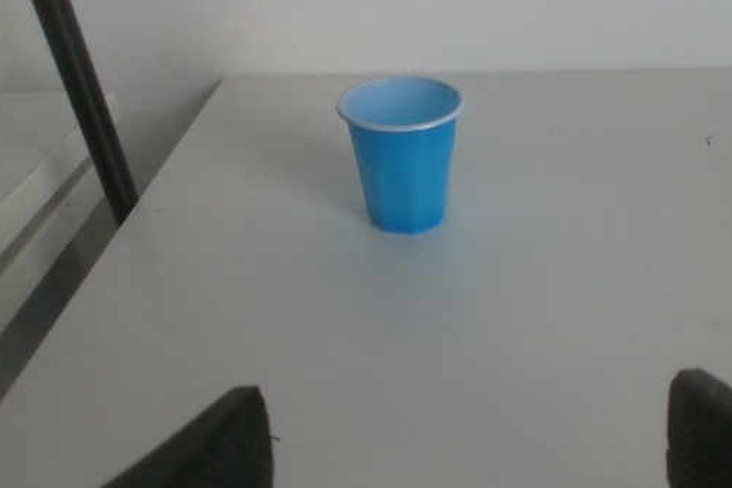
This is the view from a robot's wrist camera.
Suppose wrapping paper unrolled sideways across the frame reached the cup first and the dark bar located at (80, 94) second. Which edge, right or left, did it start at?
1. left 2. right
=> 2. right
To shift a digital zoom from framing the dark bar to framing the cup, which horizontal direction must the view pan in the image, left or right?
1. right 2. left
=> 1. right
